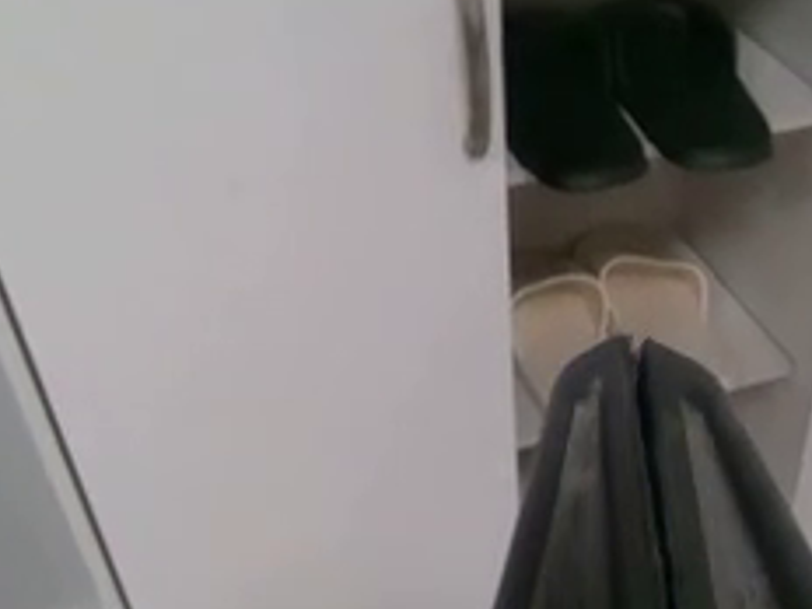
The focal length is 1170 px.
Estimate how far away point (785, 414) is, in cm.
81.0
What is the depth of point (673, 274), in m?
0.851
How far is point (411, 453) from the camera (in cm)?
65.2
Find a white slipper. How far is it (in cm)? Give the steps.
Position in the image: (652, 278)
Edges: (574, 252), (707, 314)
Apparent size = sqrt((707 - 574)^2 + (314 - 252)^2) = 147 px
Real size: about 11.3 cm
Distance = focal length * real size / apparent size = 1170 * 11.3 / 147 = 89.9 cm
